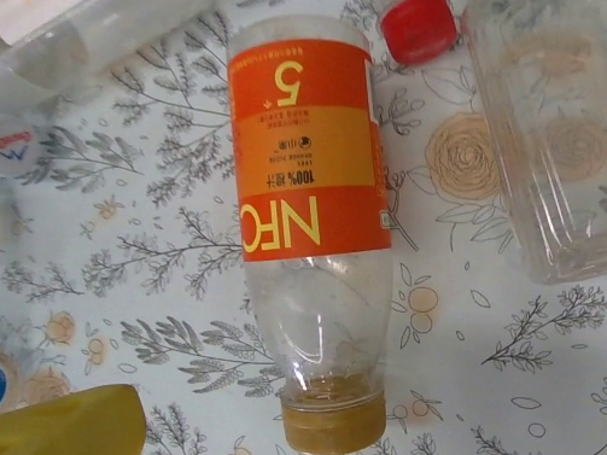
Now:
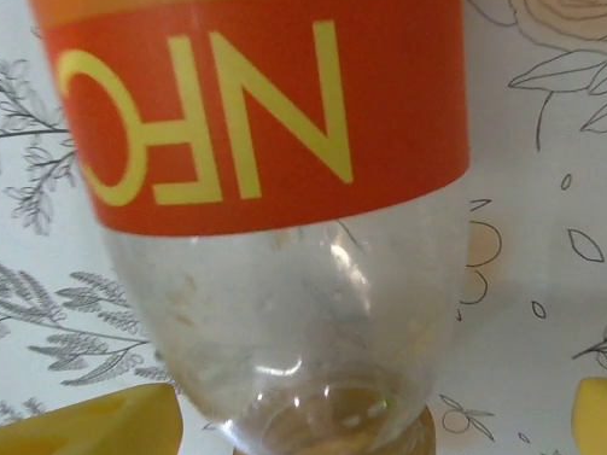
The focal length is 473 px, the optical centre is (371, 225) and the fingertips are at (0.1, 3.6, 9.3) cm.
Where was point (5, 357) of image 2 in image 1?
[163, 375]
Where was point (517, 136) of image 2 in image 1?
[441, 244]
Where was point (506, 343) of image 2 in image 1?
[444, 356]
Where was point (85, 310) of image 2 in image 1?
[214, 344]
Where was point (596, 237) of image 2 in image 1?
[485, 294]
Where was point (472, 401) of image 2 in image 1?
[429, 393]
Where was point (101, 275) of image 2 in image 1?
[227, 323]
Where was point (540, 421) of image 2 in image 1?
[468, 406]
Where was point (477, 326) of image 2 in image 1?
[428, 346]
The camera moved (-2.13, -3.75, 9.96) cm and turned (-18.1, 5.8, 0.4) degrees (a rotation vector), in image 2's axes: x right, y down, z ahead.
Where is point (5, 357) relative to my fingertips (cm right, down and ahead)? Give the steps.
In image 1: (163, 375)
Lens distortion: small
With the camera's turn undone = (163, 375) rotated by (18.1, -5.8, -0.4) degrees = (115, 226)
Disparity in y = 226 - 357 = -131 px
Pixels from centre = 226 - 225 = 1 px
Depth = (focal length · move down - pixels from centre · move ahead) / disparity = (473 · (-3.75) - 1 · 9.96) / (-131) = (-1773.75 - 9.96) / (-131) = -1783.71 / (-131) = 13.6 cm
Right of the camera ≈ -10.7 cm
Down from the camera ≈ 3.9 cm
From the fingertips = (right, down, depth) - fingertips = (-10.7, 3.9, 13.6) - (0.1, 3.6, 9.3) = (-10.8, 0.3, 4.3) cm
Would closing now pinch that exact spot? no
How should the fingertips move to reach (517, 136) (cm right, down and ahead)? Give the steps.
In image 1: (441, 244)
Lens distortion: small
With the camera's turn undone = (441, 244) rotated by (18.1, -5.8, -0.4) degrees = (394, 91)
Disparity in x = 394 - 517 = -123 px
Pixels from centre = 394 - 371 = 23 px
Depth = (focal length · move right - pixels from centre · move ahead) / disparity = (473 · (-2.13) - 23 · 9.96) / (-123) = (-1007.49 - 229.08) / (-123) = -1236.57 / (-123) = 10.1 cm
Right of the camera = (x - centre x) · depth / focal length = (517 - 371) · 10.1 / 473 = 3.1 cm
Down from the camera = (y - centre y) · depth / focal length = (136 - 225) · 10.1 / 473 = -1.9 cm
From the fingertips = (right, down, depth) - fingertips = (3.1, -1.9, 10.1) - (0.1, 3.6, 9.3) = (3.0, -5.5, 0.8) cm
Would closing now pinch that exact spot? no
